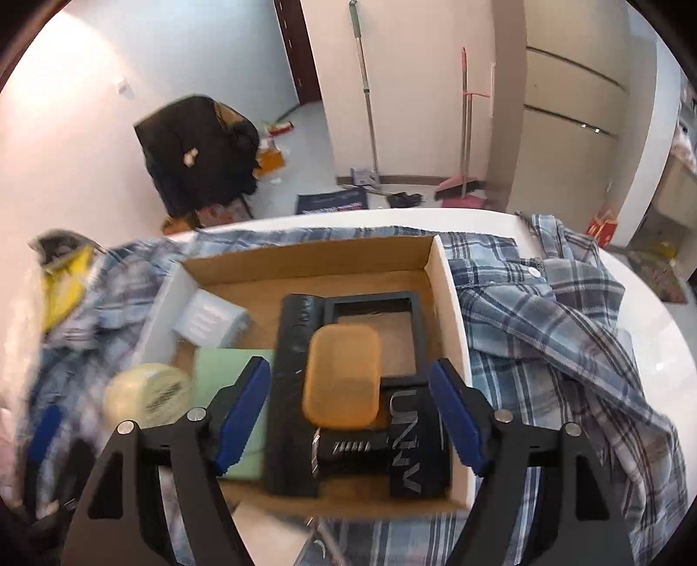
In camera coordinates, the orange soap-like block located at (x=341, y=376) has a depth of 14.4 centimetres.
From where the picture was taken, the spot at (x=380, y=83) is about 107.2 centimetres away.
The depth of the spot at (x=282, y=194) is 173.9 centimetres.
Of the spot at (x=432, y=207) and the cardboard box located at (x=448, y=304), the one in front from the camera's view is the cardboard box located at (x=448, y=304).
From the viewpoint of this photo, the spot at (x=287, y=319) is 19.5 centimetres away.
Of the pair the spot at (x=279, y=412) and the spot at (x=211, y=440), the one farther out is the spot at (x=279, y=412).
